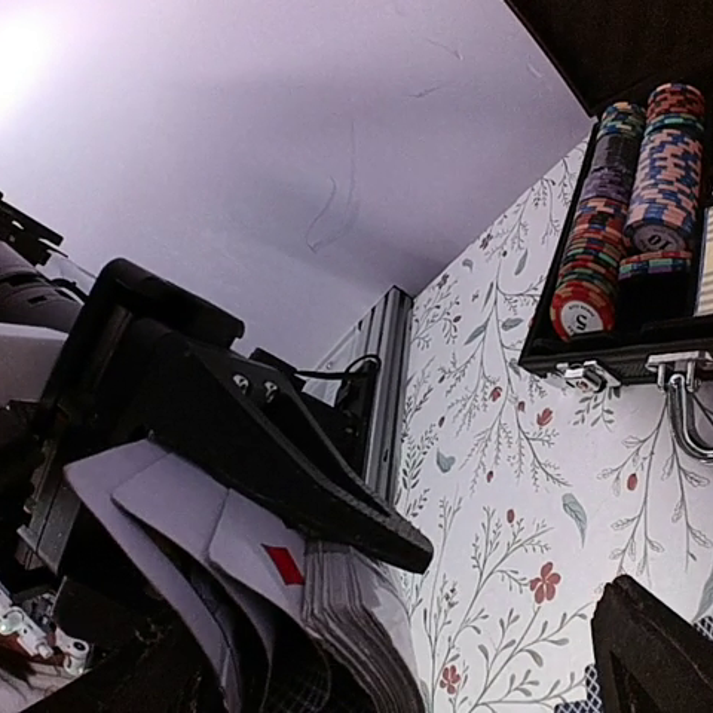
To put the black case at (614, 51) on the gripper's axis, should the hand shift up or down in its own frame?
Move the gripper up.

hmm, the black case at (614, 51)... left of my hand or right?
Looks like right.

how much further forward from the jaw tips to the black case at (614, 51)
11.3 inches forward.

